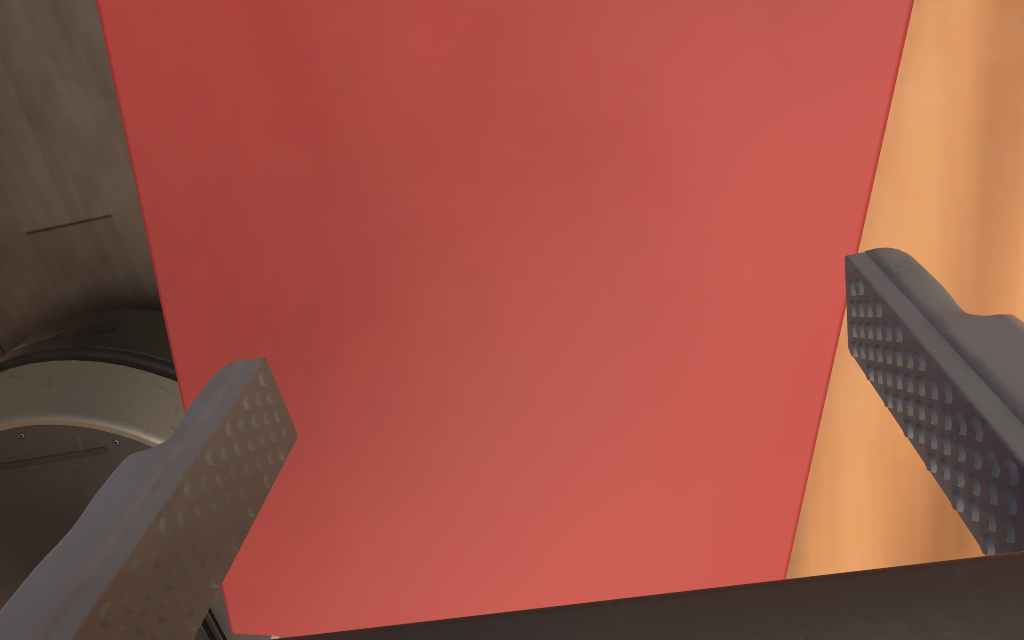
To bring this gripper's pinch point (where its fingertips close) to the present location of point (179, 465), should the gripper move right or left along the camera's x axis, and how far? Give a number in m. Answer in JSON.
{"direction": "left", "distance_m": 0.060}

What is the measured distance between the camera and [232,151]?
0.761ft

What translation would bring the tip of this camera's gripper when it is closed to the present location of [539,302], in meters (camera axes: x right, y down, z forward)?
(0.002, -0.012, 0.096)

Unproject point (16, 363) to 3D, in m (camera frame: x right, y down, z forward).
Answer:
(-0.607, 0.053, 0.960)

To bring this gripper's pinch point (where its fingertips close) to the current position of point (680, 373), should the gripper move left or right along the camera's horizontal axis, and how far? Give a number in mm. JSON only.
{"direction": "right", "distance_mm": 48}

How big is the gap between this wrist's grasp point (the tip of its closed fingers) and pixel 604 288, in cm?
9.6

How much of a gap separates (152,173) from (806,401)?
219 mm

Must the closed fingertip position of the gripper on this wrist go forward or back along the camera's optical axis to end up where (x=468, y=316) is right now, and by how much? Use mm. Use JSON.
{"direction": "forward", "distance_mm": 99}

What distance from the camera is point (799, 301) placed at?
24.3cm

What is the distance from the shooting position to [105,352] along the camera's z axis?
94.9 centimetres

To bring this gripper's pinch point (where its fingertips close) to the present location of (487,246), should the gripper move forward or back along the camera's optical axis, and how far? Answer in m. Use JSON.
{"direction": "forward", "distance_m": 0.088}

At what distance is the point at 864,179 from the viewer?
0.736ft

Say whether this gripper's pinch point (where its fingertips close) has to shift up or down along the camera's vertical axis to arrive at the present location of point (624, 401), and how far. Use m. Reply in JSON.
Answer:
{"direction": "down", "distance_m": 0.021}

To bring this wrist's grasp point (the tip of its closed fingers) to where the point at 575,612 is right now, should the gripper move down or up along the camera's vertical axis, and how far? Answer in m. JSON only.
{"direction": "down", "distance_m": 0.017}

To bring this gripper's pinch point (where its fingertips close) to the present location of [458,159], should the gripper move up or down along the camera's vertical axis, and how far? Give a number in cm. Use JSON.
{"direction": "up", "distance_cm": 5.3}

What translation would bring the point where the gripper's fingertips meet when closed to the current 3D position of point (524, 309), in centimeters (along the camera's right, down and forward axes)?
(-0.3, -1.0, 9.7)

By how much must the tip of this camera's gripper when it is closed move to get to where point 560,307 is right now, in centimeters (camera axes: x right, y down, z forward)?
(0.8, -1.0, 9.6)

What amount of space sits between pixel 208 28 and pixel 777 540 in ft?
0.824

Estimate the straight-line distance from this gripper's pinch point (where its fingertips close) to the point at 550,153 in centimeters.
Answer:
9.2

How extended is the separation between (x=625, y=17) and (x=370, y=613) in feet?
0.791
